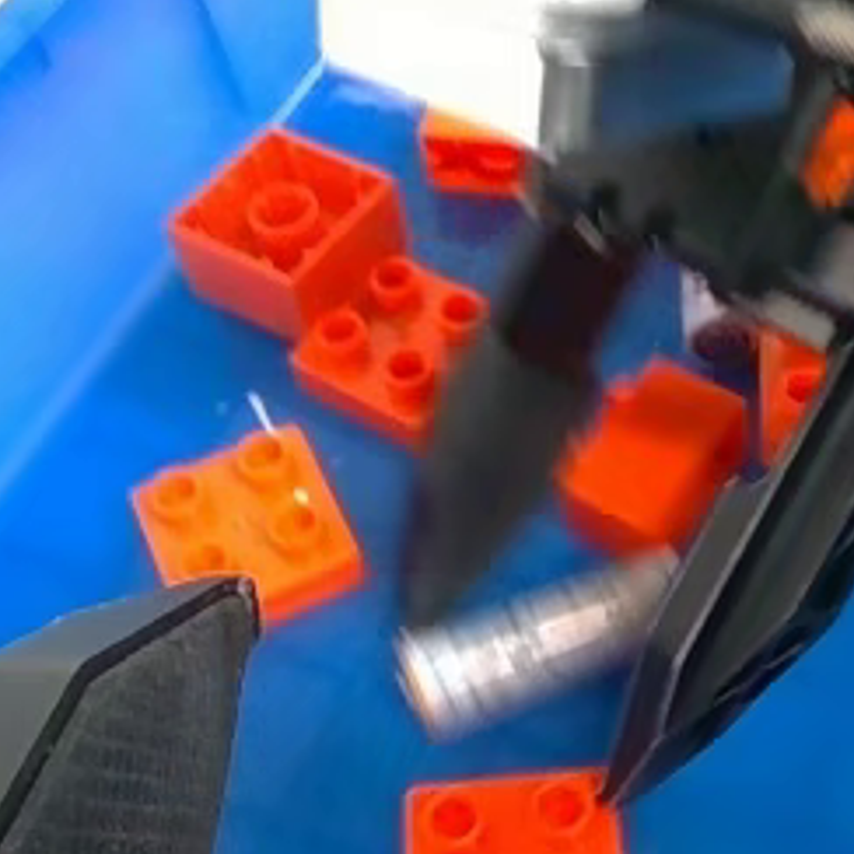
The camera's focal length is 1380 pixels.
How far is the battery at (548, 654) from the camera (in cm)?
22.5
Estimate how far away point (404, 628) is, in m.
0.224
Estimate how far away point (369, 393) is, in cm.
24.8
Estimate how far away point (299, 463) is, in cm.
23.7
